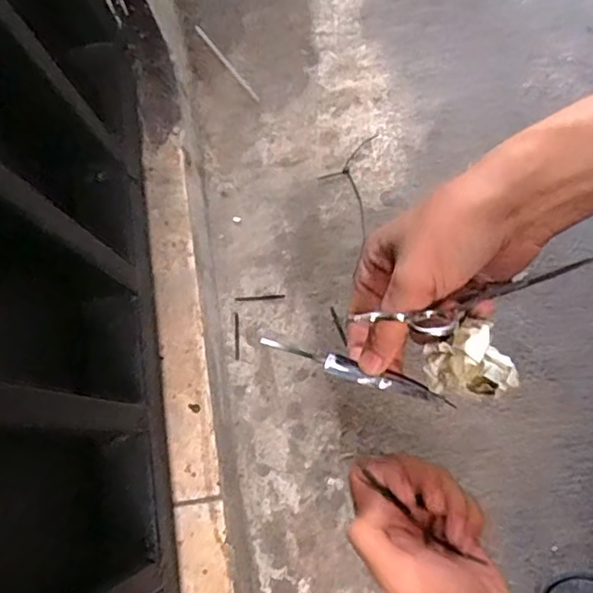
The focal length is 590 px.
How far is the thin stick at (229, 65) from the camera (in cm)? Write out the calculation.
Endpoints: (194, 26), (259, 102)
Real span ≈ 10.4 cm
Span in the image = √((259 − 194)² + (102 − 26)²) = 100 px
Distance = focal length × real span ÷ span in the image = 590 × 10.4 ÷ 100 = 61.4 cm
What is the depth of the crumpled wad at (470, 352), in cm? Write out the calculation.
Endpoints: (423, 370), (517, 370)
Real span ≈ 5.4 cm
Span in the image = 517 − 423 = 94 px
Distance = focal length × real span ÷ span in the image = 590 × 5.4 ÷ 94 = 33.9 cm
